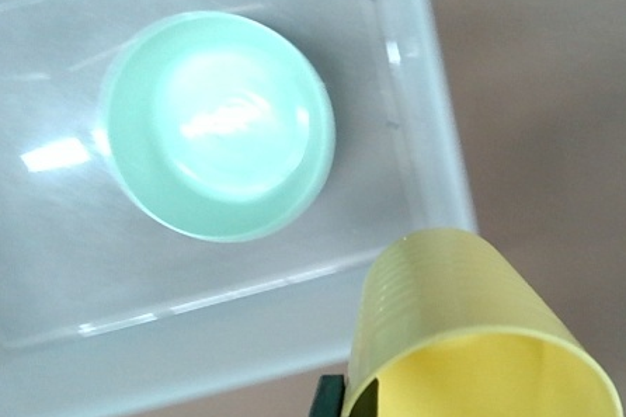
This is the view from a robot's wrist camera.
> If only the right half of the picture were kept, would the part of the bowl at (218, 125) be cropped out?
Yes
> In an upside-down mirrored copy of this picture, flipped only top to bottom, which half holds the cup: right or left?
Right
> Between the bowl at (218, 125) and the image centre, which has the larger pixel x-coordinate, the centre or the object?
The centre
